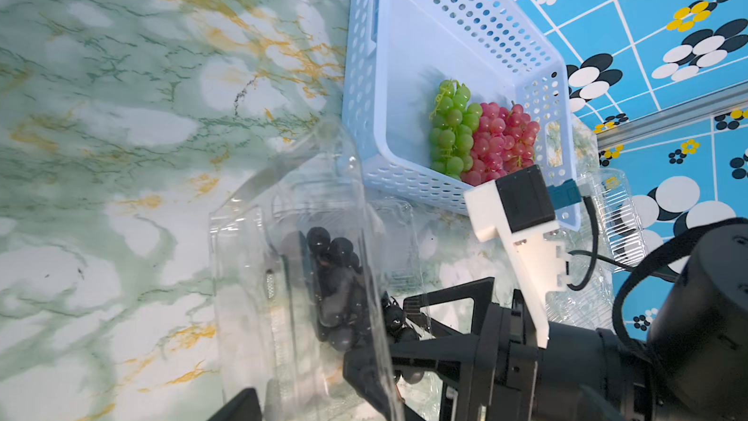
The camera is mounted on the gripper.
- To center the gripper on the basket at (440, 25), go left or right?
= right
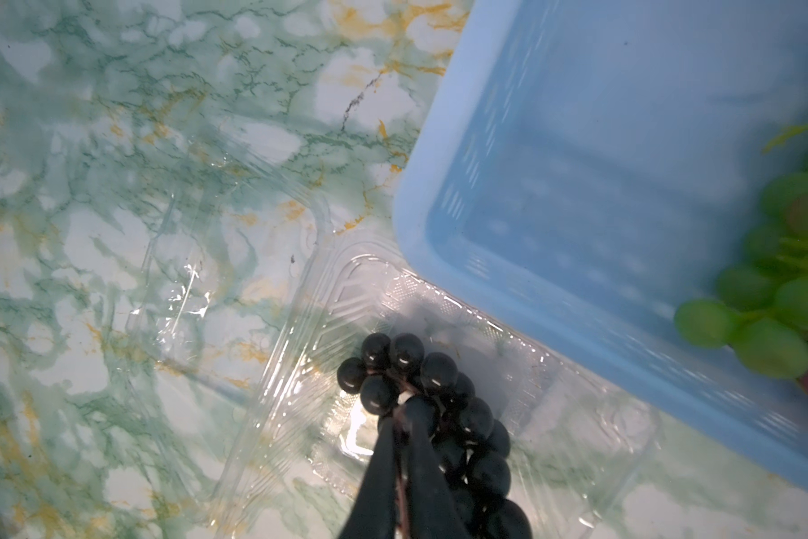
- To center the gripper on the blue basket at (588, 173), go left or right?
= right
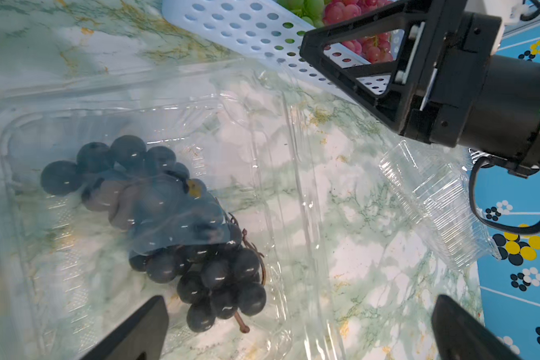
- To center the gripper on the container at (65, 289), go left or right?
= left
